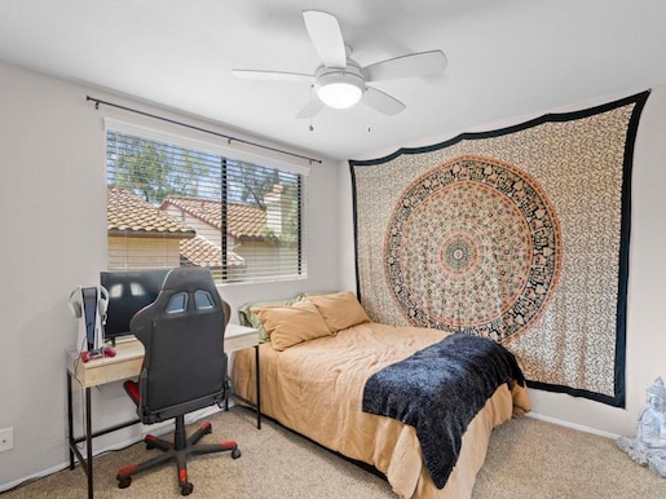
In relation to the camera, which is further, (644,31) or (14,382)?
(14,382)

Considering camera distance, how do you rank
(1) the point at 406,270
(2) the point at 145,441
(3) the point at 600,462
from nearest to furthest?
(3) the point at 600,462
(2) the point at 145,441
(1) the point at 406,270

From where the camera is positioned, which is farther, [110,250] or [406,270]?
[406,270]

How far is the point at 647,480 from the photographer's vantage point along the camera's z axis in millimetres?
1876

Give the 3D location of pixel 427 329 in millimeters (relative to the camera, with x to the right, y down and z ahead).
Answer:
(885, 740, 3206)

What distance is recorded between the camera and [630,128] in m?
2.26

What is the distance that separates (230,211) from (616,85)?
3004 millimetres

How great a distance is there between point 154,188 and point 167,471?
1.90m

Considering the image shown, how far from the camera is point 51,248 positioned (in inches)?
88.6

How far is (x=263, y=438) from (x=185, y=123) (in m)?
2.44

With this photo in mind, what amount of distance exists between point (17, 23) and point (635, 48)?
310 centimetres

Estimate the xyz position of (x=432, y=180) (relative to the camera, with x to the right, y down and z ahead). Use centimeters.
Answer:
(93, -64, 322)

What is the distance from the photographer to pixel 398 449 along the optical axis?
1773 millimetres

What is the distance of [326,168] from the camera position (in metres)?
3.99

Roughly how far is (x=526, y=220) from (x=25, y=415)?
3.53 meters

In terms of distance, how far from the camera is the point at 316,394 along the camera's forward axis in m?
2.31

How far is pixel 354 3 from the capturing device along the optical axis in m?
1.56

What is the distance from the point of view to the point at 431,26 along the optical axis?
170 cm

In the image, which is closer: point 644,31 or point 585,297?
point 644,31

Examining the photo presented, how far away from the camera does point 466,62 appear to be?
2.01m

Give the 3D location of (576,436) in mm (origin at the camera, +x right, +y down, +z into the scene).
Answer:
(1734, 1330, 2378)

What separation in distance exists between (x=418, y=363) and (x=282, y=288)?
67.4 inches

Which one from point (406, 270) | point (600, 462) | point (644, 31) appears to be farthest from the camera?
point (406, 270)
